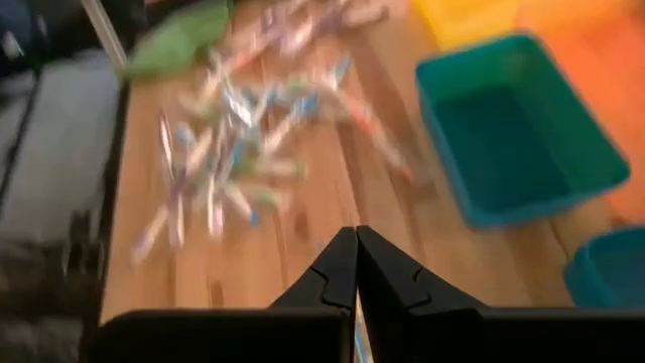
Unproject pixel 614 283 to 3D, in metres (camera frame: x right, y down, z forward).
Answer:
(0.240, 0.087, 0.273)

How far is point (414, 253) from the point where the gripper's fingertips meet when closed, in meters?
0.233

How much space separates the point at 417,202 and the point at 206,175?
25.2 centimetres

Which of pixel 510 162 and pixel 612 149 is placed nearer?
pixel 612 149

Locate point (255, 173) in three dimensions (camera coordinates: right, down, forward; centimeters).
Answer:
(-9.1, -0.9, 40.2)

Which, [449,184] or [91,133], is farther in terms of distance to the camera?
[91,133]

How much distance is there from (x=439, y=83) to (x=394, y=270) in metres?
0.345

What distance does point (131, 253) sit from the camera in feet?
1.279

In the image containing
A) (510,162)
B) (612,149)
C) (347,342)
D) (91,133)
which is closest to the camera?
(347,342)

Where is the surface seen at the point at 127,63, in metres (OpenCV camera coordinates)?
(-0.335, -0.196, 0.536)

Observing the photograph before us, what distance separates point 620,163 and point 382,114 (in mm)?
232

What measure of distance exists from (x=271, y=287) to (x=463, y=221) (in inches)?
8.15

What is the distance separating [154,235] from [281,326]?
408 millimetres

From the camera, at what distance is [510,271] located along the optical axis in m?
0.299

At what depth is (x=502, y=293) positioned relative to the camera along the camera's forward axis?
29.3 centimetres

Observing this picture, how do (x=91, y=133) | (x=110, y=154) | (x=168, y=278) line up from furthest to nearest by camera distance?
(x=91, y=133)
(x=110, y=154)
(x=168, y=278)

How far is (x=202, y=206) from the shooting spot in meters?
0.381

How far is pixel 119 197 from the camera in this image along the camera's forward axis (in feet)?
1.432

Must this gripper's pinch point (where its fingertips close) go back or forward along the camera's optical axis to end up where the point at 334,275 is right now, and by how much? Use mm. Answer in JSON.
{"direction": "back", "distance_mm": 40}

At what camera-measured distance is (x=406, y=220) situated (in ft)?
1.117

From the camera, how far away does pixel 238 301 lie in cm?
33.9

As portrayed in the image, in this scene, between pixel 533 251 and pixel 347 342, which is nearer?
pixel 347 342

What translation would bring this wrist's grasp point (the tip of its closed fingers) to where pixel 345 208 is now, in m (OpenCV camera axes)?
(0.007, 0.011, 0.251)

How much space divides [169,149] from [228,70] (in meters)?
0.146

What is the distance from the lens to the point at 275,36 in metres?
0.498

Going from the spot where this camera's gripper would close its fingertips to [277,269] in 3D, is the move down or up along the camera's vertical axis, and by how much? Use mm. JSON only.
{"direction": "down", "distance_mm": 75}

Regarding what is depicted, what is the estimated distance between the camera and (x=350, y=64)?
452 mm
